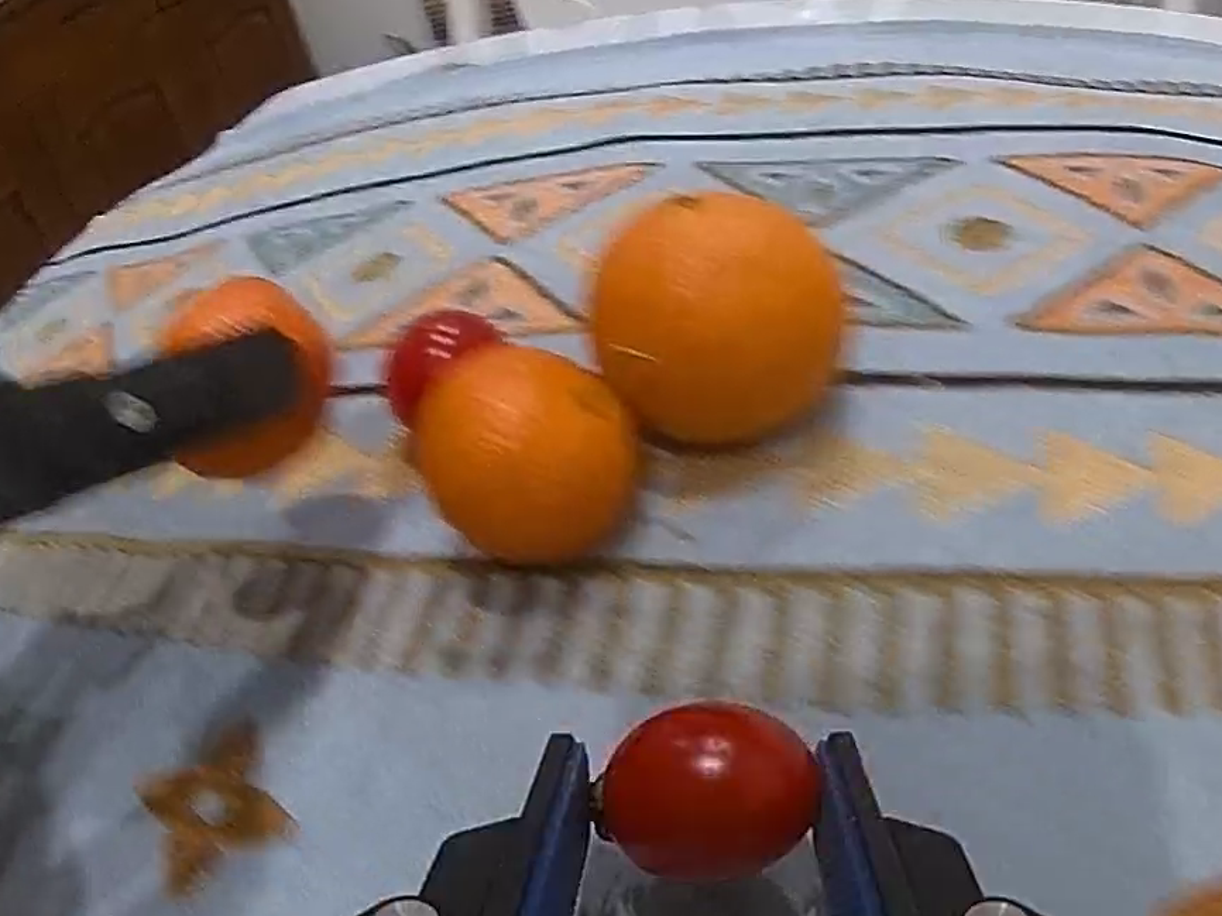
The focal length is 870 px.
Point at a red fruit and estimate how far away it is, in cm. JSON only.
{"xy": [713, 788], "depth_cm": 10.9}
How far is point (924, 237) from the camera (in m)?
0.23
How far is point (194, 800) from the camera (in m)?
0.16
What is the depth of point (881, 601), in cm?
16.2
